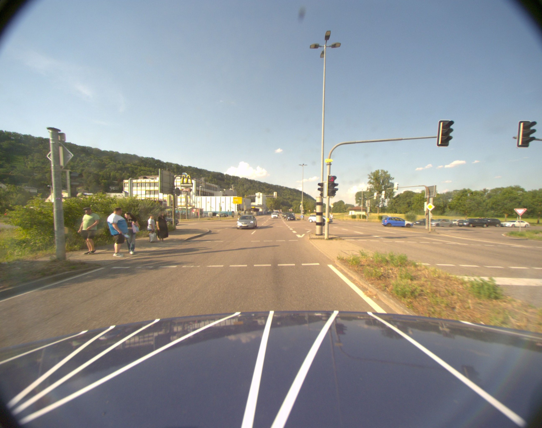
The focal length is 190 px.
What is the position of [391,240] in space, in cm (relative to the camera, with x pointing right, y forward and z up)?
(752, 1196, -154)

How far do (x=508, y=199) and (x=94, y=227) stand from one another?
79.2 metres

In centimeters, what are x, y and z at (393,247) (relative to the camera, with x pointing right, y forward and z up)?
(602, 942, -155)

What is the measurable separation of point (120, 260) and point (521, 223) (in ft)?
209

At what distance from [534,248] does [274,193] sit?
3636cm

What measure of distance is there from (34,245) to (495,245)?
23.5 metres

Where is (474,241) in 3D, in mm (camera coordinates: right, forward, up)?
(14295, 13405, -1757)

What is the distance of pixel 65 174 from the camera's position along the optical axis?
5.88 metres

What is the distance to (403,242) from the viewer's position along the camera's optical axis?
11.5 metres

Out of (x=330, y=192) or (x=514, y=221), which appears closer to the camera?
(x=330, y=192)

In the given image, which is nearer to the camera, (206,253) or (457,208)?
(206,253)

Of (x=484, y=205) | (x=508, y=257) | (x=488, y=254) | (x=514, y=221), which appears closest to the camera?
(x=508, y=257)

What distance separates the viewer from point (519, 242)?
13500mm

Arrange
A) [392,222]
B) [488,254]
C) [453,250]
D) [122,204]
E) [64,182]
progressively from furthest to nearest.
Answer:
[392,222]
[122,204]
[453,250]
[488,254]
[64,182]

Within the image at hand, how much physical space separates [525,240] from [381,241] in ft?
47.1

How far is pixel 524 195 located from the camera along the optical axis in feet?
171

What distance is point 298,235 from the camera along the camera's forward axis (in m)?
14.0

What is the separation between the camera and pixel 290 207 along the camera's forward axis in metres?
76.0

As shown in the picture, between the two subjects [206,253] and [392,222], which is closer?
[206,253]

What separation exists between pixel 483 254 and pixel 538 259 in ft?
5.50

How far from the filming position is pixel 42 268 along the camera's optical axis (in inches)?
222

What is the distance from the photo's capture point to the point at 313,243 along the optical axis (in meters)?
10.1

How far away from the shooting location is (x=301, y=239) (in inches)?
464
